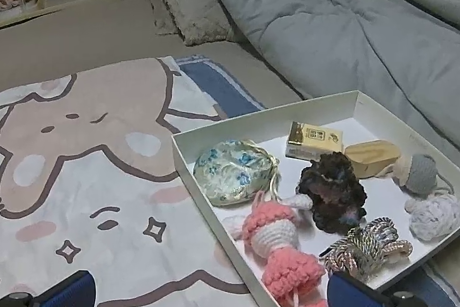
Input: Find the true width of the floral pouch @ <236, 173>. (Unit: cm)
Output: It measures about 9.3 centimeters.
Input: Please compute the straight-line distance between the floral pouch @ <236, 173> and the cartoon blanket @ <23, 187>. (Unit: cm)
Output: It comes to 27.2 centimeters.
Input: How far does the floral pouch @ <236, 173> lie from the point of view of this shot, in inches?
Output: Depth: 15.4 inches.
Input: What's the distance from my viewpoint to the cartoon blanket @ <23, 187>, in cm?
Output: Approximately 41.1 centimeters.
